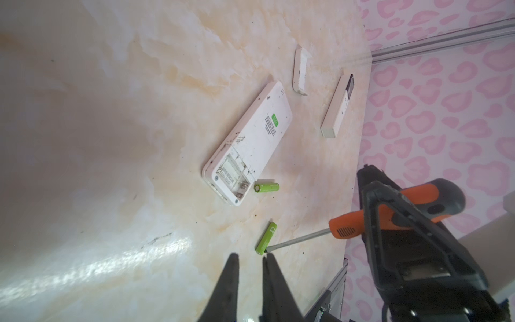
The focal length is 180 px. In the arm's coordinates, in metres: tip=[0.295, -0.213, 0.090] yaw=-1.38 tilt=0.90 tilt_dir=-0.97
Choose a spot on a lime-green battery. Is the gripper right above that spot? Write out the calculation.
Lime-green battery: at (263, 243)
Where the gripper would land: (172, 217)
Error right in the picture ≈ 0.115 m
Error up in the picture ≈ -0.072 m
Picture right, in the arm's axes = (cos(yaw), sin(yaw)) = (cos(-1.38), sin(-1.38)) = (0.190, -0.982)
Picture up, in the arm's axes = (-sin(yaw), cos(yaw)) = (0.982, 0.190)
Move = error right × picture right + error up × picture up = 0.115 × (0.190, -0.982) + (-0.072) × (0.982, 0.190) = (-0.049, -0.127) m
Goal = tip + move = (0.295, -0.213) + (-0.049, -0.127) = (0.246, -0.340) m
Length of the move = √((-0.049)² + (-0.127)²) = 0.136 m
Lined up (within 0.02 m)? 0.136 ≥ 0.02, so no
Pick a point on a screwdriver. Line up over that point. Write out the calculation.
Screwdriver: at (437, 197)
Where the gripper would land: (172, 217)
Error right in the picture ≈ 0.132 m
Error up in the picture ≈ 0.017 m
Picture right, in the arm's axes = (cos(yaw), sin(yaw)) = (cos(-1.38), sin(-1.38)) = (0.190, -0.982)
Picture up, in the arm's axes = (-sin(yaw), cos(yaw)) = (0.982, 0.190)
Move = error right × picture right + error up × picture up = 0.132 × (0.190, -0.982) + 0.017 × (0.982, 0.190) = (0.042, -0.126) m
Goal = tip + move = (0.295, -0.213) + (0.042, -0.126) = (0.337, -0.339) m
Length of the move = √(0.042² + (-0.126)²) = 0.133 m
Already lined up (within 0.02 m)? 0.133 ≥ 0.02, so no
